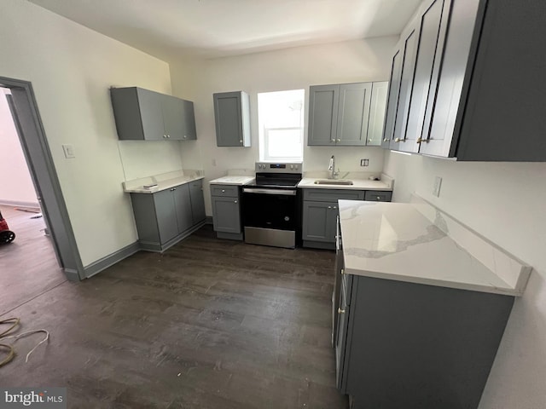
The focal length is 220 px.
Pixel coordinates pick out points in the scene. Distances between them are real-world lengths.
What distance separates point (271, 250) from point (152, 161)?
225 cm

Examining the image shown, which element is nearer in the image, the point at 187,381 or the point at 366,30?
the point at 187,381

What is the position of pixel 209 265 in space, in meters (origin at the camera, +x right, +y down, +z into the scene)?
(-0.79, 0.76, 2.76)

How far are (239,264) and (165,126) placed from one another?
2.18m

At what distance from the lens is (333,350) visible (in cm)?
161

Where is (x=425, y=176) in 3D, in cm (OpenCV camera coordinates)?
(124, -23, 181)

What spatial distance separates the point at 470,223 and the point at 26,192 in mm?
7587

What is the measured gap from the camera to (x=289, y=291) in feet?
7.37

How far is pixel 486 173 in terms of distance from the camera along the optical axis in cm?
109

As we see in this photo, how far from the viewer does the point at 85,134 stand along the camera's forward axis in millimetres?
2479

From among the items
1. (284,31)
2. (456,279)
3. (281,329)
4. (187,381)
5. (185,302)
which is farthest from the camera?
(284,31)

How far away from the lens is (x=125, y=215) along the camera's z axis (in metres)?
3.01

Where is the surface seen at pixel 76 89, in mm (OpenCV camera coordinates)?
(-2095, -1222, 2375)

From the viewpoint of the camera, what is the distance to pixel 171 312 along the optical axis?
2.01 metres

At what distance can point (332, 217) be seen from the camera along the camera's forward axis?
2904 millimetres

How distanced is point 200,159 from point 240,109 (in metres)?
1.22

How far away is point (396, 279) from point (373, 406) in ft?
2.48

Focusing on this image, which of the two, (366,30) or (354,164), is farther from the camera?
(354,164)

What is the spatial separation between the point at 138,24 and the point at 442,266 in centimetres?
341

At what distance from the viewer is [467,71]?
786 millimetres

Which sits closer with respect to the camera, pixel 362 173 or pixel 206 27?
pixel 206 27

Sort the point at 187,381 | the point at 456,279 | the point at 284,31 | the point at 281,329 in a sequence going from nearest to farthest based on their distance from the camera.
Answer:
the point at 456,279
the point at 187,381
the point at 281,329
the point at 284,31

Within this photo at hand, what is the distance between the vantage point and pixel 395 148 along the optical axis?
1.69m
